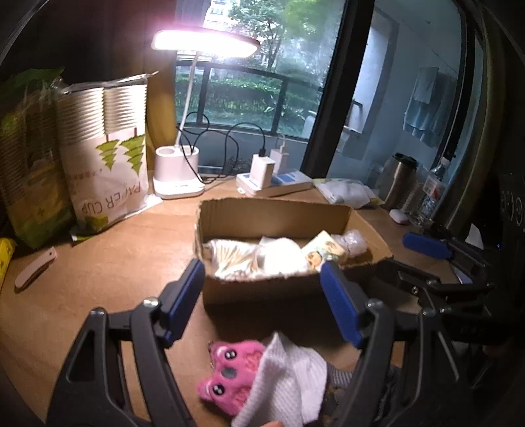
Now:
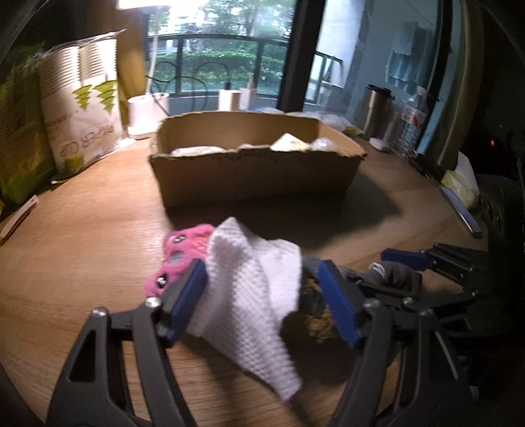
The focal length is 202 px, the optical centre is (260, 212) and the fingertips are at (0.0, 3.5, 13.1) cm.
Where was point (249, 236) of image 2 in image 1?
[287, 350]
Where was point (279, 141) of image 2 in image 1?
[314, 240]
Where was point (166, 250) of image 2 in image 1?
[216, 359]
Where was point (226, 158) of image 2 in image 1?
[274, 281]
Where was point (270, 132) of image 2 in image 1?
[303, 220]
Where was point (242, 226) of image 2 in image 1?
[283, 340]
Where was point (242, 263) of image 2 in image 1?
[283, 378]
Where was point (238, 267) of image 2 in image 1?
[279, 381]
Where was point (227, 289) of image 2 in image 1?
[268, 395]
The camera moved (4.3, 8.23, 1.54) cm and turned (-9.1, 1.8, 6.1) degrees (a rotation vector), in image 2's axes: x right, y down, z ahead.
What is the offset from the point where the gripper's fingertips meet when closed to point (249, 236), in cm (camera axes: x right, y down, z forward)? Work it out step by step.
Same point in image 1: (287, 350)
Lens distortion: too large to triangulate
Estimated depth ≈ 17.9 cm
Right of the camera = (x - centre x) · depth / focal length = (249 - 260) · 17.9 / 202 = -1.0 cm
Down from the camera = (y - centre y) · depth / focal length = (236 - 212) · 17.9 / 202 = 2.1 cm
Offset = (right, down, depth) - fingertips = (-1.0, 2.1, 17.9) - (0.0, 3.5, 13.1) = (-1.0, -1.4, 4.8) cm
Would the fingertips close on that exact spot? no
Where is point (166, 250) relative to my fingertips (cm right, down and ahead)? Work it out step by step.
Same point in image 1: (216, 359)
Lens distortion: too large to triangulate
Estimated depth ≈ 14.5 cm
Right of the camera ≈ -7.4 cm
Down from the camera ≈ 3.0 cm
Offset = (right, down, depth) - fingertips = (-7.4, 3.0, 14.5) - (0.0, 3.5, 13.1) = (-7.4, -0.5, 1.4) cm
Would the fingertips close on that exact spot? no
